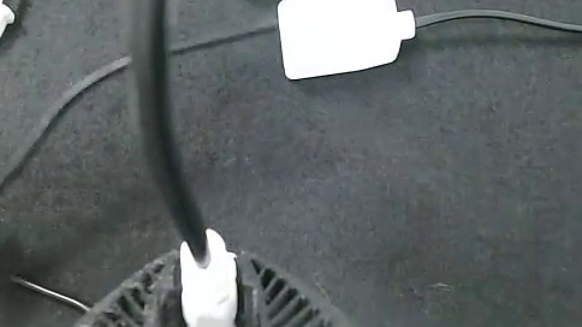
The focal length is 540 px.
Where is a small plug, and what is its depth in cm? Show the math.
Location: (209, 319)
Opposite edges: (182, 296), (237, 296)
Apparent size = 237 - 182 = 55 px
Real size ≈ 1.2 cm
Distance from the camera = focal length × real size / apparent size = 540 × 1.2 / 55 = 11.8 cm
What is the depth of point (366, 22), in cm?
22.0
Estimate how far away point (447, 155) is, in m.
0.222
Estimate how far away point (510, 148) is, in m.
0.221
